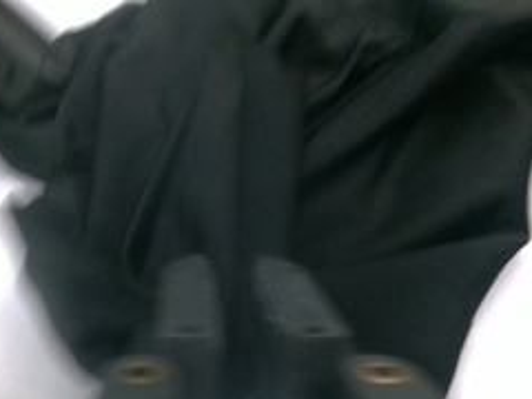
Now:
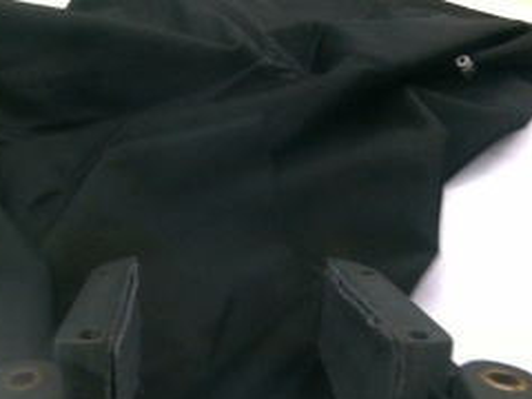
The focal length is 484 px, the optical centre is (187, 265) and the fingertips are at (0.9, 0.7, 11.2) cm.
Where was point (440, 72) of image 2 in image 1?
[528, 49]
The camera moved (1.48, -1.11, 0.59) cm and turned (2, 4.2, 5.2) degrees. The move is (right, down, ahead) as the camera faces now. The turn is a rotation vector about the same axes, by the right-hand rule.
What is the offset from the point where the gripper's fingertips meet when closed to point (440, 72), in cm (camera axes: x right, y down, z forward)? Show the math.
Same point in image 1: (528, 49)
Lens distortion: small
Corrected for the turn = (528, 49) rotated by (-2, -4.2, -5.2) degrees = (454, 52)
Shift in y = 52 - 72 = -20 px
Pixels from centre = 52 - 265 = -213 px
Depth = (focal length * move down - pixels from centre * move ahead) / shift = (484 * (-1.11) - (-213) * 0.59) / (-20) = (-537.24 - (-125.67)) / (-20) = -411.57 / (-20) = 20.6 cm
Right of the camera ~ 10.9 cm
Down from the camera ~ -8.3 cm
From the fingertips = (right, down, depth) - fingertips = (10.9, -8.3, 20.6) - (0.9, 0.7, 11.2) = (10.0, -9.0, 9.4) cm
If I closed now, would that point be between the fingertips? no
